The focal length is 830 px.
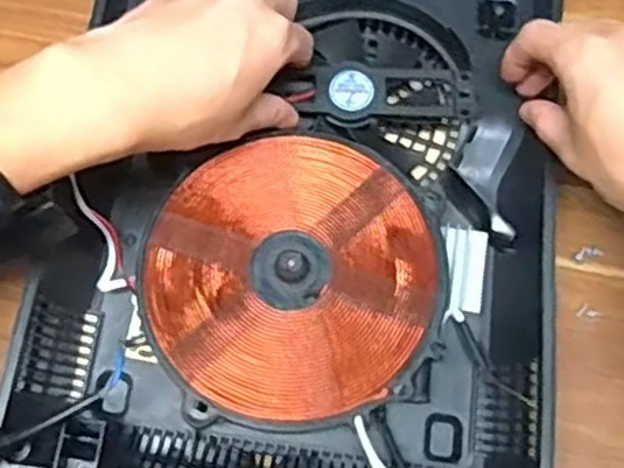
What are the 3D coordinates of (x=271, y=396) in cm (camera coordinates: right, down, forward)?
(-2.0, 8.0, 41.6)

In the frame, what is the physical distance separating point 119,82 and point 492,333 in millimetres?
241

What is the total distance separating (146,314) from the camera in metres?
0.43

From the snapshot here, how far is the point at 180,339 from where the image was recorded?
0.42m

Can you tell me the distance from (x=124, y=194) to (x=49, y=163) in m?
0.15

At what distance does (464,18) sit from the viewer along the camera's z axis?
505 mm

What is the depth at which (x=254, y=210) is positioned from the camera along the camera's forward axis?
0.44 m

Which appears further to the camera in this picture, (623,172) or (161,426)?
(161,426)

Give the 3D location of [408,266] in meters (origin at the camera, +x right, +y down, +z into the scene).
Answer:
(0.050, 0.016, 0.431)

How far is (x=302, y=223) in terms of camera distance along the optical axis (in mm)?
440

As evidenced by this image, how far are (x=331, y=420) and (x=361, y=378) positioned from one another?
0.083 ft

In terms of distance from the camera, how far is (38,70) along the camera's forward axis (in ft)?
1.12

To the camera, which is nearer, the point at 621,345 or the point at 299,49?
the point at 299,49

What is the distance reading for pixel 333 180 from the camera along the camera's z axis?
449mm

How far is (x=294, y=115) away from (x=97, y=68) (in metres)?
0.14

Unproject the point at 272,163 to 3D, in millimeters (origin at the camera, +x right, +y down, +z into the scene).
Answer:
(-22, -39, 453)

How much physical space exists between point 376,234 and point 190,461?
0.507ft

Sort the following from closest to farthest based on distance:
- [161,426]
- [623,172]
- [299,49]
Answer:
[623,172] → [299,49] → [161,426]

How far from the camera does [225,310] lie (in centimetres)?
43.0

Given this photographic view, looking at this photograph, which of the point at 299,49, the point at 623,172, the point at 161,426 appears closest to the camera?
the point at 623,172

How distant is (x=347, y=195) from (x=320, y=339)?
0.08 meters

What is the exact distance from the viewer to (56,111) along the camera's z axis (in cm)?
33.7
